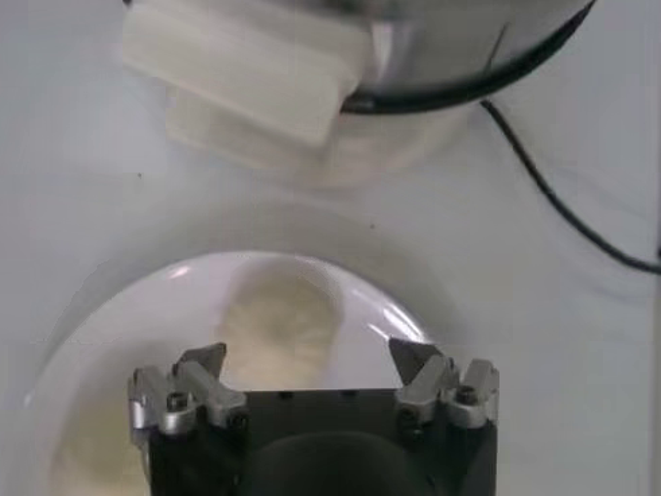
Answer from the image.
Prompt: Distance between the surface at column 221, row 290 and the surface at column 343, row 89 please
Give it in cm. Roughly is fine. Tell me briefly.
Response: 19 centimetres

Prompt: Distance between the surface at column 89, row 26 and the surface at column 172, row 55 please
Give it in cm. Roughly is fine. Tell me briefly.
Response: 27 centimetres

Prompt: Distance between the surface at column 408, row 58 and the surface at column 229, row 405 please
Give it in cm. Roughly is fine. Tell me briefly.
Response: 15 centimetres

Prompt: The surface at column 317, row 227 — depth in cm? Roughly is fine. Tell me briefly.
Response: It's about 35 centimetres away.

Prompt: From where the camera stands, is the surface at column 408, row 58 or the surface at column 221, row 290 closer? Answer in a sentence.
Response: The surface at column 408, row 58 is closer to the camera.

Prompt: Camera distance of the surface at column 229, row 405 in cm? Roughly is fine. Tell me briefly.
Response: Roughly 15 centimetres from the viewpoint.

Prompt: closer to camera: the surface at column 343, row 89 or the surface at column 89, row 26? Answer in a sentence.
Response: The surface at column 343, row 89 is closer to the camera.

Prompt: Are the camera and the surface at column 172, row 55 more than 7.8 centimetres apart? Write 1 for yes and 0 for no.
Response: 1

